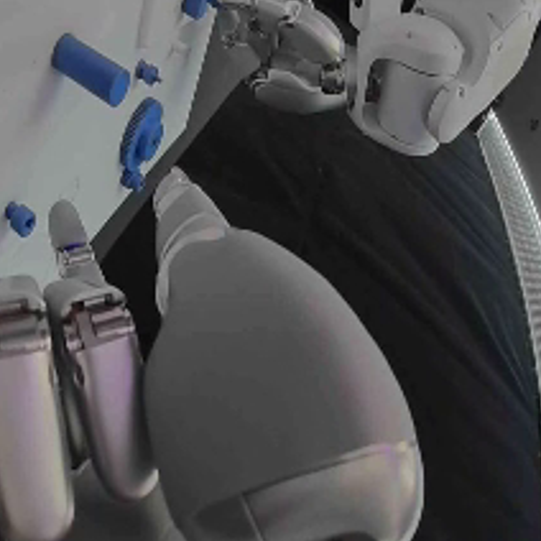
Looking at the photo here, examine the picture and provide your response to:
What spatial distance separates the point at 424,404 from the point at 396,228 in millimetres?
594

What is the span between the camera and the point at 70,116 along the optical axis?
16.5 centimetres

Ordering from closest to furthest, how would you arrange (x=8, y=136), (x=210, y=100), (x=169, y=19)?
(x=8, y=136), (x=169, y=19), (x=210, y=100)

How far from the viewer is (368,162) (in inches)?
61.59

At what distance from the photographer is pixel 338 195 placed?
4.325ft

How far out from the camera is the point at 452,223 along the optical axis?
1.776m

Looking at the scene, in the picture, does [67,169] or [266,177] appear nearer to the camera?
[67,169]

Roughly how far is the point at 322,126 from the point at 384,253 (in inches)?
20.80

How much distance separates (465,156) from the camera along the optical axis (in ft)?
8.041

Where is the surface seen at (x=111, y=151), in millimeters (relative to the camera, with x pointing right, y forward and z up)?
(-133, 260, 81)

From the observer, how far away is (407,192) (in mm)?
1638

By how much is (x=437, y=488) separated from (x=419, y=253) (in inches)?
29.93

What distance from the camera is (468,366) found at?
4.315ft

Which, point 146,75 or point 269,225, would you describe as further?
point 269,225

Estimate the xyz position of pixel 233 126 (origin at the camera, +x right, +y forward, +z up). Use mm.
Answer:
(-121, 1178, 411)

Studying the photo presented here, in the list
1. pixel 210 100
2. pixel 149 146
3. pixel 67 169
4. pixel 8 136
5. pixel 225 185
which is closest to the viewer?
pixel 8 136

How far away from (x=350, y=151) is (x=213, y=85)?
112.1 centimetres

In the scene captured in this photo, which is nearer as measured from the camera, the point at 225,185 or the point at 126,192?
the point at 126,192

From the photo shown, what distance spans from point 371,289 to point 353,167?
1.620 ft

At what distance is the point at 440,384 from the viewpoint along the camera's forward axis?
118.7 cm

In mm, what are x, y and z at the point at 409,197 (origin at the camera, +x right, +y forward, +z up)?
(683, 1624, 268)

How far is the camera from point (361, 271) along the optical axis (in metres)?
1.196

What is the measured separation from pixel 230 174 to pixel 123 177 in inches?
30.34
